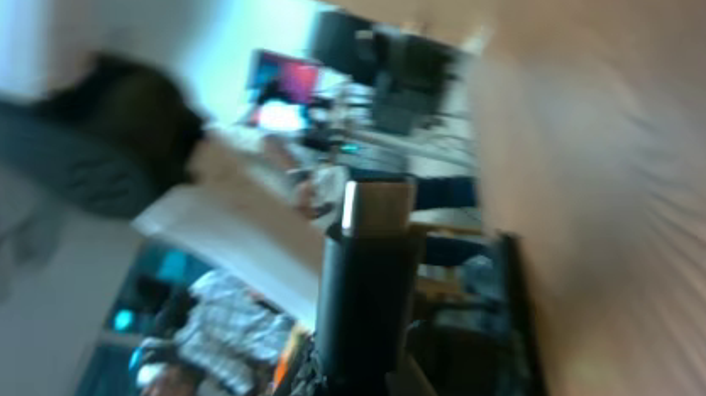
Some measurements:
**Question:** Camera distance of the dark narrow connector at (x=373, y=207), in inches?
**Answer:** 3.0

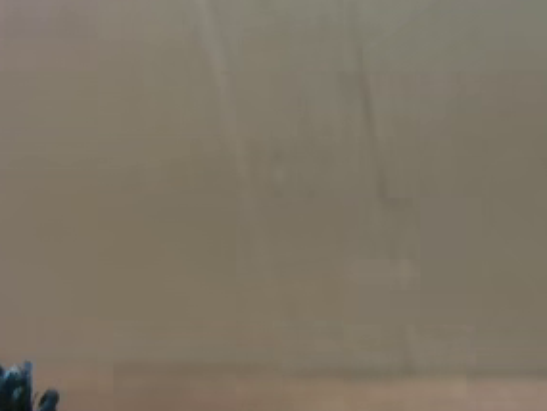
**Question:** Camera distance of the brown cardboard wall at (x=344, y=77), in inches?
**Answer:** 21.4

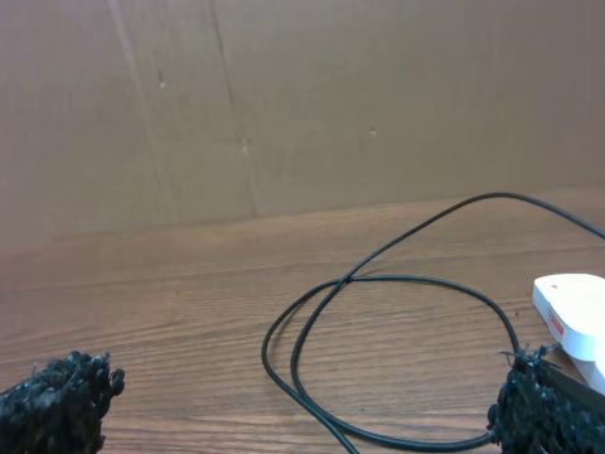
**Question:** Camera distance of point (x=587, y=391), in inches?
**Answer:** 2.8

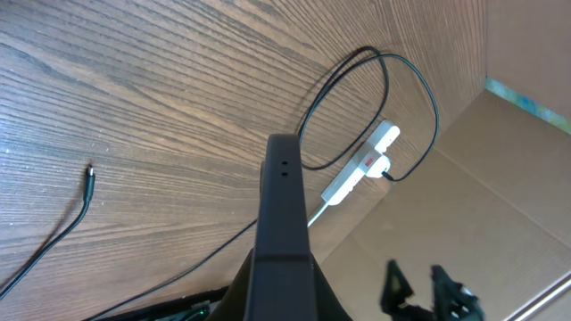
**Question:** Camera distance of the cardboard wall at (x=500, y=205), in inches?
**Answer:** 29.6

